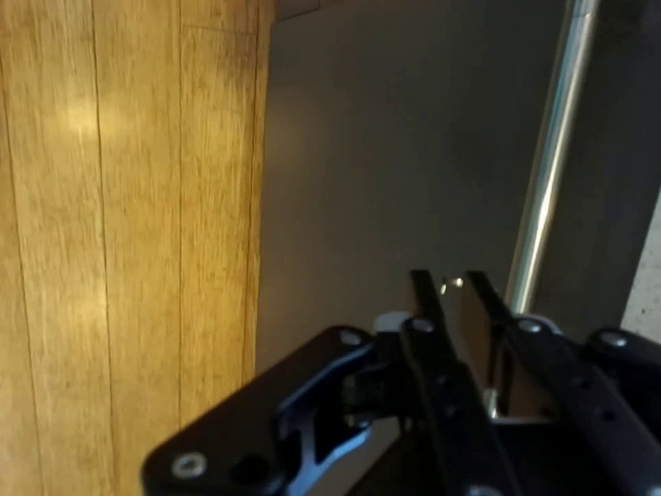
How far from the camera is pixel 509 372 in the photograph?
12.4 centimetres

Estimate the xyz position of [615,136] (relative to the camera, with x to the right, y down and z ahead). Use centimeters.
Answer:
(13.9, -5.5, 24.1)

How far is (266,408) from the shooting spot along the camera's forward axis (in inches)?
3.77

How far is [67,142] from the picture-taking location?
904 millimetres

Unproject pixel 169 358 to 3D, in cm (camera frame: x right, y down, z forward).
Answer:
(-34.3, 23.7, 110.0)

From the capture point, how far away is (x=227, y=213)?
1.045 metres

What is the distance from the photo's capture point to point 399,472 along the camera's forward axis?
0.272 ft

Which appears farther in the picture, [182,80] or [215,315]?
[215,315]

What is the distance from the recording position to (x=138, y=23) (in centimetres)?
88.8

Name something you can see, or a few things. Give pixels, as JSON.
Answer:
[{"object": "bar handle", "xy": [547, 182]}]

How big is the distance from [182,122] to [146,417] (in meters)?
0.641

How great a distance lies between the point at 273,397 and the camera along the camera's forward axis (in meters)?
0.099

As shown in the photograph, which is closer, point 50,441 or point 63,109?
point 63,109

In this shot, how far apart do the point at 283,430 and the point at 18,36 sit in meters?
0.964

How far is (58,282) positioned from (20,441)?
1.146 ft

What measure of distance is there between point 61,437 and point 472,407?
1.195 meters

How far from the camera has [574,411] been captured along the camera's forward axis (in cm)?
8.7
